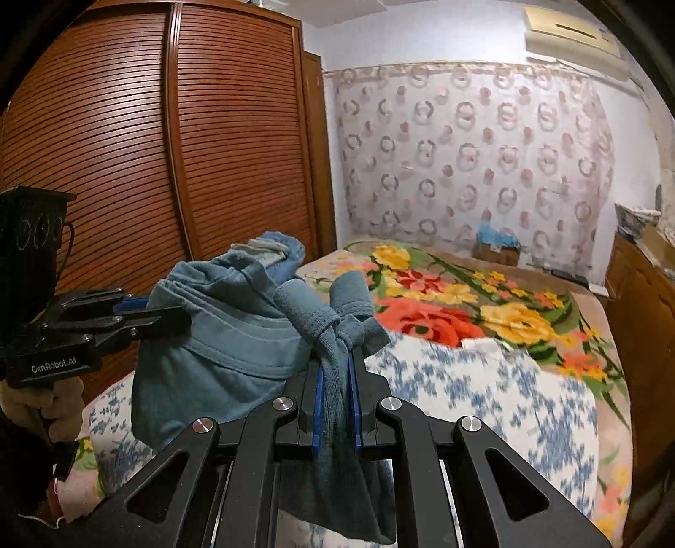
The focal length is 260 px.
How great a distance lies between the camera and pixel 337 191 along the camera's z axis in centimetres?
229.7

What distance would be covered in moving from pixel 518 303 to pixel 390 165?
1489 mm

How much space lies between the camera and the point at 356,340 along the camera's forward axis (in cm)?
12.1

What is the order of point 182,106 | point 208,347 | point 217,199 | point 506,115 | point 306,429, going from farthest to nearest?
point 506,115 → point 217,199 → point 182,106 → point 208,347 → point 306,429

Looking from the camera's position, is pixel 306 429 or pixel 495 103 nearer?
pixel 306 429

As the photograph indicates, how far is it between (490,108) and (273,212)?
164.5 centimetres

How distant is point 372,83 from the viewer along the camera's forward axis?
1.621 meters

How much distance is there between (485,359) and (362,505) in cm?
31.9

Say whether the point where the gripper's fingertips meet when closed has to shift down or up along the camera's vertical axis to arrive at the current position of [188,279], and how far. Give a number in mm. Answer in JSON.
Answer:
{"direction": "up", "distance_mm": 44}

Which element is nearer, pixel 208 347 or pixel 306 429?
pixel 306 429

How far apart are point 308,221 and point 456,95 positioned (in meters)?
1.442

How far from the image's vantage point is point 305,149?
1209 mm

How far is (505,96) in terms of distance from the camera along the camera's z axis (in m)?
1.152

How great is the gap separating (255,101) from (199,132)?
31.6 centimetres

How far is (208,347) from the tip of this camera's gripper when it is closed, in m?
0.078

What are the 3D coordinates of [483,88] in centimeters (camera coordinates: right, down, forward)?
(104.8, -141.1, 121.3)

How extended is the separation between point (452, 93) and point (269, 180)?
4.885 feet

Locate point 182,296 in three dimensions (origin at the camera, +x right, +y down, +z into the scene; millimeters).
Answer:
(-103, 4, 159)

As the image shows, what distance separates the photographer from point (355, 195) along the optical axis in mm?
2209

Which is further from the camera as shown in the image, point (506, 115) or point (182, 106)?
point (506, 115)

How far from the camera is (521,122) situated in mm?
1180

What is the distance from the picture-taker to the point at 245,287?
16.1 cm

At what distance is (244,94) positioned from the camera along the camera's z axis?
83.9 centimetres

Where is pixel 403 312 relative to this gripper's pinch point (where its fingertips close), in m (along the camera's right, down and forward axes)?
(0.245, 0.046, 0.783)

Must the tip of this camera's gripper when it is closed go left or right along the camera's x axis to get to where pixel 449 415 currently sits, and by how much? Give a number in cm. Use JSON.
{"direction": "right", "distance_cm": 13.5}

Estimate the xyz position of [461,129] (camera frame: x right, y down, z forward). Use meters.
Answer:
(0.911, -1.148, 1.466)

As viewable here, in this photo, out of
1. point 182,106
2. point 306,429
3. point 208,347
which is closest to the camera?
point 306,429
